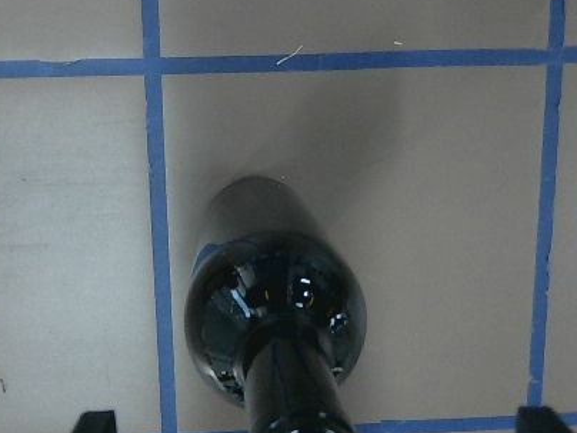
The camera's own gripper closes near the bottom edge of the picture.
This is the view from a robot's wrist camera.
Prompt: How would you describe where the bottle is, relative to the fingers, on all three gripper axes, in cm? Round it. Just the number. Positive means right and up and forward.
Response: (-1, 0, 7)

